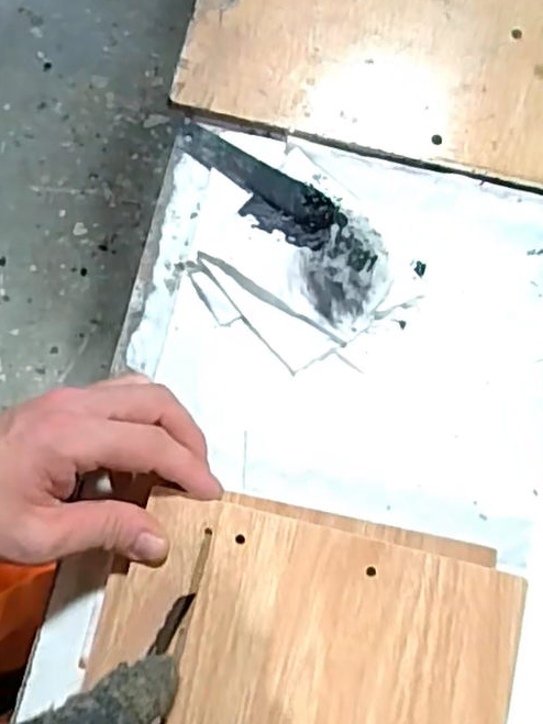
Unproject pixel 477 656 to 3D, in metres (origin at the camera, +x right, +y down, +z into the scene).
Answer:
(0.096, 0.136, 0.343)

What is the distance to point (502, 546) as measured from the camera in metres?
0.38

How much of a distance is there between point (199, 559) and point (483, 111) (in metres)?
0.29

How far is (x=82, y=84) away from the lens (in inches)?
50.71

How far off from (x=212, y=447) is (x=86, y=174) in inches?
39.21

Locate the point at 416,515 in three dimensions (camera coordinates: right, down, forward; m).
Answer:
(0.075, 0.080, 0.382)

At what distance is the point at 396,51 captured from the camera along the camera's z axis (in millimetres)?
418

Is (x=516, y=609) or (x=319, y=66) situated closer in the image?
(x=516, y=609)

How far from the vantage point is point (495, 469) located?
0.39m

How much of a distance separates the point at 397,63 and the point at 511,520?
0.874 feet

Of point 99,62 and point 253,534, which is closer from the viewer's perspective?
point 253,534

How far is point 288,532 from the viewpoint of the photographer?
351 mm

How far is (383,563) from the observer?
35.1 cm

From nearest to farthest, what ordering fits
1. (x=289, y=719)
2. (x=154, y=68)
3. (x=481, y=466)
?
(x=289, y=719), (x=481, y=466), (x=154, y=68)

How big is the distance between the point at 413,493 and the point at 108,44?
45.42 inches

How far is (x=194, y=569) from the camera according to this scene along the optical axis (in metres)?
0.35

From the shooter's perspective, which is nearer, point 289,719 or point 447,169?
point 289,719

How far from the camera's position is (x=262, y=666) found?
0.34 m

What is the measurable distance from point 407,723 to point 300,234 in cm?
24.7

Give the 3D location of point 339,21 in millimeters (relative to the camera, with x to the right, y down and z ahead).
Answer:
(40, -204, 422)

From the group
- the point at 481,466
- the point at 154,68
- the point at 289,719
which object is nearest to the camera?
the point at 289,719

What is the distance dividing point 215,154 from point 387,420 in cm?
17.9

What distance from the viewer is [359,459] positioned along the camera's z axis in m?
0.39
